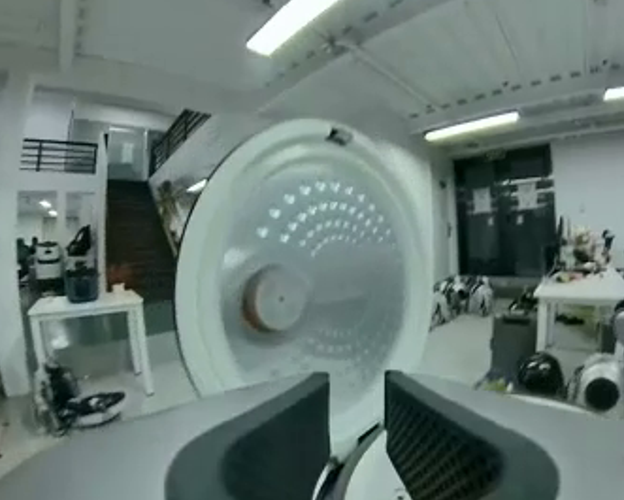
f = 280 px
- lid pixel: [298, 265]
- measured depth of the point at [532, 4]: 1.3 m
